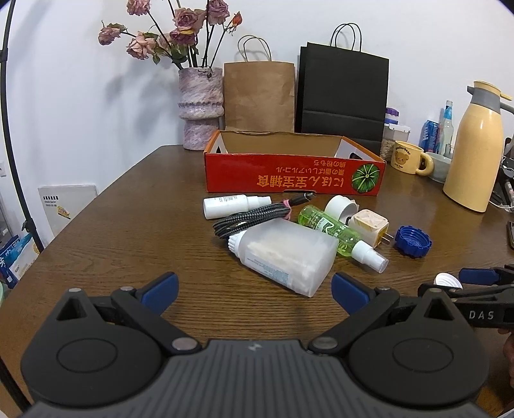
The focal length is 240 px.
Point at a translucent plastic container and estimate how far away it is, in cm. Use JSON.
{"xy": [295, 256], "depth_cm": 21.1}
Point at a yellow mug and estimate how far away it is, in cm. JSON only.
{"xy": [407, 156], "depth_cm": 57.0}
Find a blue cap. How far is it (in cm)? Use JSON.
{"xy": [413, 241], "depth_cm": 27.4}
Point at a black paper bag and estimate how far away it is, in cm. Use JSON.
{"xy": [341, 97], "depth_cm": 58.0}
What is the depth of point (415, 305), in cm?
7.7
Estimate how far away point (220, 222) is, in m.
0.24
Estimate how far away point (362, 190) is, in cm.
42.2
